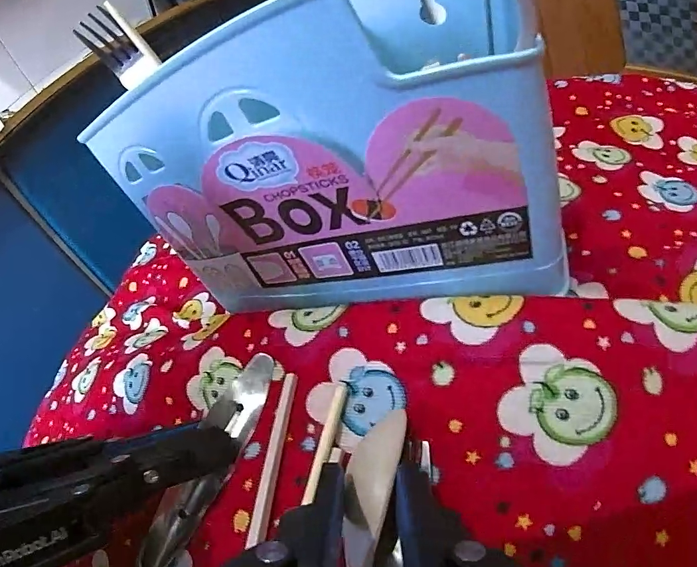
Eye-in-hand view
**Question:** Am I right that point (184, 140) is closer to the camera than point (362, 539), or not? Yes or no?
**Answer:** no

**Question:** How much distance lies between point (189, 549) and point (477, 528), point to point? Give it in cm.
**Answer:** 11.6 cm

**Question:** Check if point (29, 231) is closer to camera than point (189, 549). Yes or no?
**Answer:** no

